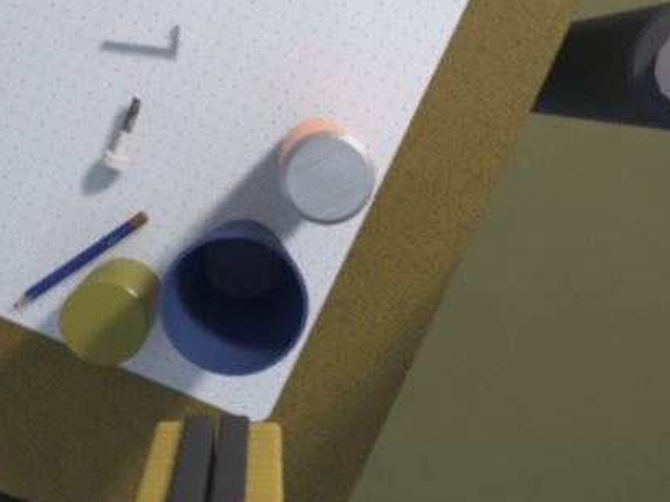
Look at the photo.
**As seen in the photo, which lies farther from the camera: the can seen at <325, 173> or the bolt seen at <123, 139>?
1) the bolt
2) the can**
1

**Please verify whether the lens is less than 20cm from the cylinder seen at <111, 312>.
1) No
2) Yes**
1

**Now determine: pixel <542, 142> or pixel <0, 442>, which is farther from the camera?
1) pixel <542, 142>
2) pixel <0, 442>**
1

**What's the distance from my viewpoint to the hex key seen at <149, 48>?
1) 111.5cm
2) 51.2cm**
2

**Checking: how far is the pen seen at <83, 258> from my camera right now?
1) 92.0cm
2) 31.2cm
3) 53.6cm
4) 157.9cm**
3

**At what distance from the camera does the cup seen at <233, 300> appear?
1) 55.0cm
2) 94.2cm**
1

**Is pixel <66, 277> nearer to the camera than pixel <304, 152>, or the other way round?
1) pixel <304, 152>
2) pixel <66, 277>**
1

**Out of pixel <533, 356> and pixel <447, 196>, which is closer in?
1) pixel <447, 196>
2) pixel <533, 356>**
1

